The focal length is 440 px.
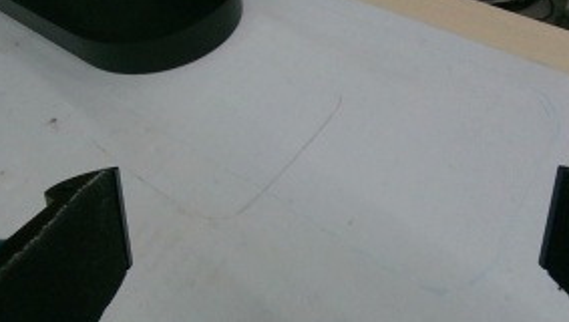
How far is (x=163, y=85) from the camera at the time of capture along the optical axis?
0.333 m

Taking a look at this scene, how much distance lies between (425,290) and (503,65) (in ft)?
0.625

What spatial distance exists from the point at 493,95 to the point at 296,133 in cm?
14.0

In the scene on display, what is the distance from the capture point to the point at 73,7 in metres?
0.407

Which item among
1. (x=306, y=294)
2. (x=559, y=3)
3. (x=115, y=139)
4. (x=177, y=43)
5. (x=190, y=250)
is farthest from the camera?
(x=559, y=3)

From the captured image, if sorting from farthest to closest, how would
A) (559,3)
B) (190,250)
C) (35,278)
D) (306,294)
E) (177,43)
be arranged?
(559,3)
(177,43)
(190,250)
(306,294)
(35,278)

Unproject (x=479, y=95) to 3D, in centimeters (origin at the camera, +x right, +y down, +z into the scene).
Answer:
(13.6, -4.6, 30.4)

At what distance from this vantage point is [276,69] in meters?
0.336

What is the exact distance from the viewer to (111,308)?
0.750 ft

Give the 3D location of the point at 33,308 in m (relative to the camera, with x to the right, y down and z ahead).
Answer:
(-0.036, 0.021, 0.063)

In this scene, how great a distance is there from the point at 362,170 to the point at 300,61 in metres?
0.112

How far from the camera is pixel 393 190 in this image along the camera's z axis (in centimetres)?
26.2

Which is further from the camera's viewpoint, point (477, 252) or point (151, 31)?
point (151, 31)

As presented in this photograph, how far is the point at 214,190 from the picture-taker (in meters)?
0.271

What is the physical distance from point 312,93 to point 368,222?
0.364 ft

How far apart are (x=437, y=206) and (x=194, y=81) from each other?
197 millimetres

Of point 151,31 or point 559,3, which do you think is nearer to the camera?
point 151,31

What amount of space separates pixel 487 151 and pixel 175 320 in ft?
0.688

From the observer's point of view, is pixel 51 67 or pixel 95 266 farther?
pixel 51 67

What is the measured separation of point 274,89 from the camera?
322mm

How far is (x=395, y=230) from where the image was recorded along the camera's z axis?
0.246 m

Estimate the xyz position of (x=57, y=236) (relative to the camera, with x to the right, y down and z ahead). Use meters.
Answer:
(-0.036, 0.012, 0.069)

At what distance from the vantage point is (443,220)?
247 mm
